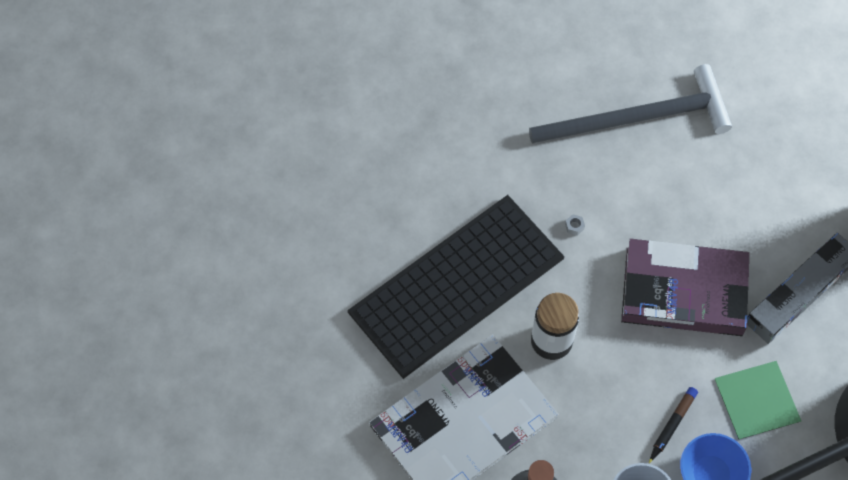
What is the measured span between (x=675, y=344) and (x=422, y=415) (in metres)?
0.38

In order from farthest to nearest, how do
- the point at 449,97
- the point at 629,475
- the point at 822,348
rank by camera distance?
the point at 449,97 → the point at 822,348 → the point at 629,475

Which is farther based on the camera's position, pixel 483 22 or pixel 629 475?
pixel 483 22

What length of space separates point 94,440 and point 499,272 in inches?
24.45

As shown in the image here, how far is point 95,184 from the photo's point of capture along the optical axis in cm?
228.6

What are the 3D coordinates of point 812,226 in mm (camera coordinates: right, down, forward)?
(578, -20, 2260)

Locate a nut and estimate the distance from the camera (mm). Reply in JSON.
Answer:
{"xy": [578, 221], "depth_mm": 2255}

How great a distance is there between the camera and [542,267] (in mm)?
2215

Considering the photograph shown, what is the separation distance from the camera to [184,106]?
7.690ft

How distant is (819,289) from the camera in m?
2.18

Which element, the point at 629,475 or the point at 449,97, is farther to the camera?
the point at 449,97

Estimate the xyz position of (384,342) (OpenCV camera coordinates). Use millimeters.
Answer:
(-56, 146, 2161)

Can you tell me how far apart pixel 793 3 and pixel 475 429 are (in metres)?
0.89

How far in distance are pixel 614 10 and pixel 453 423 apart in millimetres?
742

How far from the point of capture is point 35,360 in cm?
216.6

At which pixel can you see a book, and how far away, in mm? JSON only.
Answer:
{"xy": [464, 416], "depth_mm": 2114}

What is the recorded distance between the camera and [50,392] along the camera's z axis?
214.6 cm

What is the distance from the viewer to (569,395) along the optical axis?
2.15m

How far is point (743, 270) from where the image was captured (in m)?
2.19
